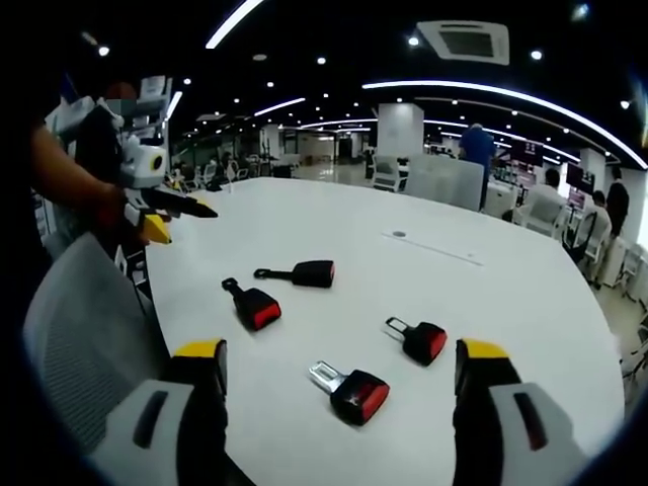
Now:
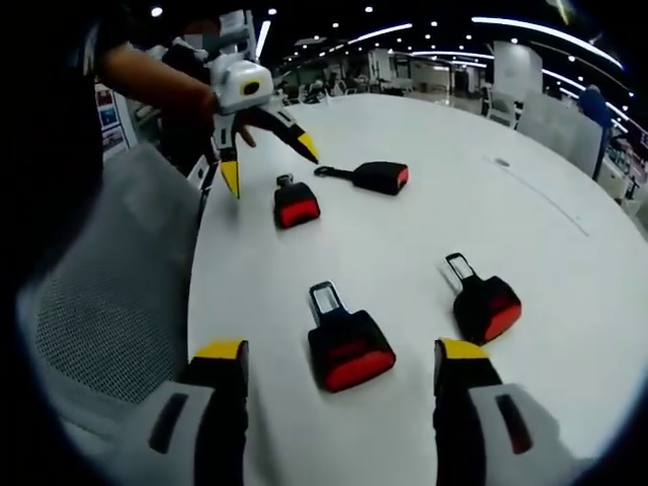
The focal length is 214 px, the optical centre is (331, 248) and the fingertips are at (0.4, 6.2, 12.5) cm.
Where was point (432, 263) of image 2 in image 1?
[377, 328]
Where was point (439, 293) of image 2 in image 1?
[389, 345]
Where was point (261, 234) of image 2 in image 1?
[238, 339]
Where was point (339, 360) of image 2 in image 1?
[360, 401]
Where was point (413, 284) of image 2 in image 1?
[371, 345]
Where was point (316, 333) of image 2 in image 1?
[337, 393]
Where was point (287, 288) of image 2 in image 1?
[284, 375]
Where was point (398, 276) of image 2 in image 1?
[359, 344]
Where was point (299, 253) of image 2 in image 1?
[278, 348]
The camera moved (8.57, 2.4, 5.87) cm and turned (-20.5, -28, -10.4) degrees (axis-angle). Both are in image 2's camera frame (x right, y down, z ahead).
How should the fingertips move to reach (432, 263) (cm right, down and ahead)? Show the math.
In image 1: (377, 328)
Lens distortion: too large to triangulate
Estimated depth: about 18.7 cm
Right of the camera: about 9.6 cm
Down from the camera: about 1.4 cm
From the fingertips = (right, down, depth) - fingertips = (9.6, 1.4, 18.7) - (0.4, 6.2, 12.5) = (9.2, -4.8, 6.2) cm
Is that point where the fingertips would close? no
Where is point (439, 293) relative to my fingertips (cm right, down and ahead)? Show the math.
In image 1: (389, 345)
Lens distortion: too large to triangulate
Estimated depth: about 16.5 cm
Right of the camera: about 9.4 cm
Down from the camera: about 3.8 cm
From the fingertips = (right, down, depth) - fingertips = (9.4, 3.8, 16.5) - (0.4, 6.2, 12.5) = (9.0, -2.4, 4.0) cm
Is that point where the fingertips would close? no
